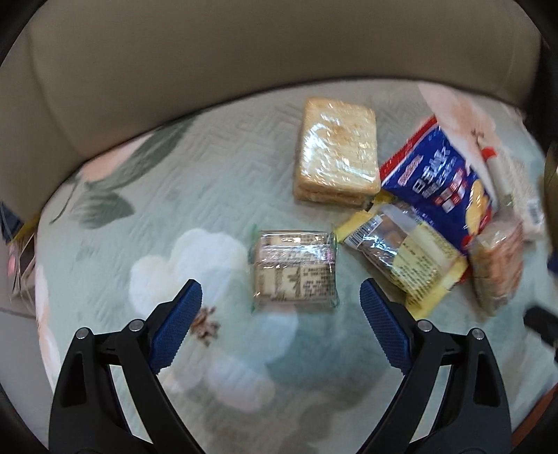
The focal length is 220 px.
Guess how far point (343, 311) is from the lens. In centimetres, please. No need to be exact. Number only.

13

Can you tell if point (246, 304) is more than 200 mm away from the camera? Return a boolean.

false

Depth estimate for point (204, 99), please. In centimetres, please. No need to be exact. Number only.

18

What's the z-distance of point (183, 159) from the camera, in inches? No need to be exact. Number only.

7

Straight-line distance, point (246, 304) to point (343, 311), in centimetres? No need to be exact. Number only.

7

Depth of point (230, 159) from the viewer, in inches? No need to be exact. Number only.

7

